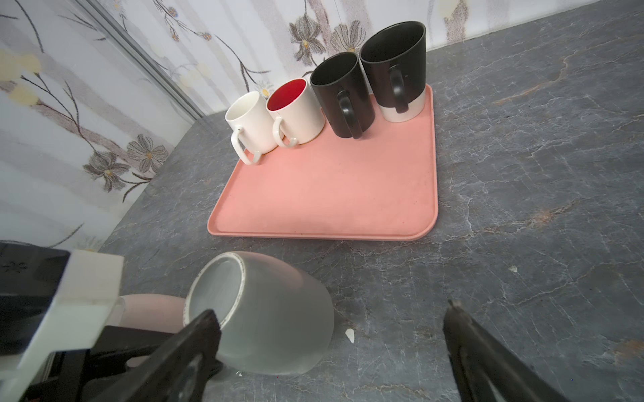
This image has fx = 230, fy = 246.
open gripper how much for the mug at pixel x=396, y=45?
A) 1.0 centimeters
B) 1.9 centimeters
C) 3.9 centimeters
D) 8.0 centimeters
D) 8.0 centimeters
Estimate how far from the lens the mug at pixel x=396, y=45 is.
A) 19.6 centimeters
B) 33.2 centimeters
B) 33.2 centimeters
